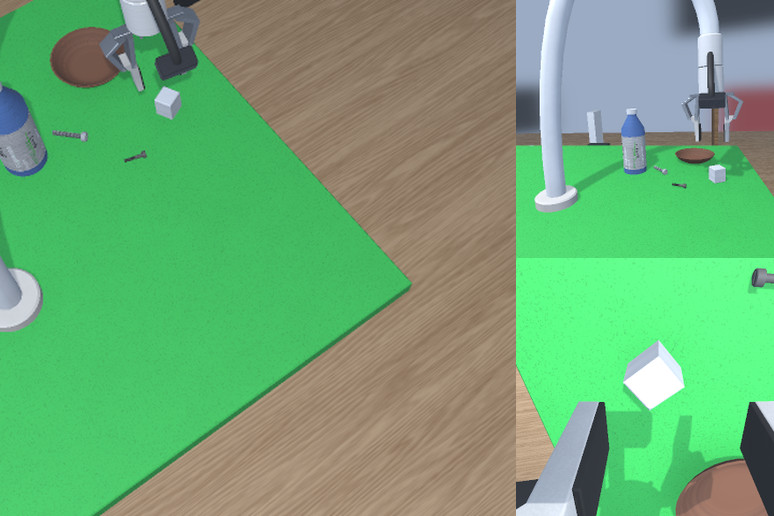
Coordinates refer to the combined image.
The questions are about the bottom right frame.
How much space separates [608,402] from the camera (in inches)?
9.11

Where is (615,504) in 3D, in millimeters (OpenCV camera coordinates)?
(-31, 125, 289)

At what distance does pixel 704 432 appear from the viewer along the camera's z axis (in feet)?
0.793

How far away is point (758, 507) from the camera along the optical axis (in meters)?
0.277

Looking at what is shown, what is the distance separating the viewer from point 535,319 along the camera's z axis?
20.1 cm

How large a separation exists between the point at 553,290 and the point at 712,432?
17.2 centimetres

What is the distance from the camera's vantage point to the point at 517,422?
50.17 inches

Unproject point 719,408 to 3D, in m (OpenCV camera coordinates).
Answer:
(0.063, 0.018, 0.229)

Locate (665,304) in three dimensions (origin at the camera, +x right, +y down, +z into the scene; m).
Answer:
(0.015, -0.058, 0.192)

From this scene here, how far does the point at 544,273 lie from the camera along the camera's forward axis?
0.187 meters

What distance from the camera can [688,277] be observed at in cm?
18.3

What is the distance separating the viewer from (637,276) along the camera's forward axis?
0.185 metres

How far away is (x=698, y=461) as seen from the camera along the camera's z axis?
0.844ft
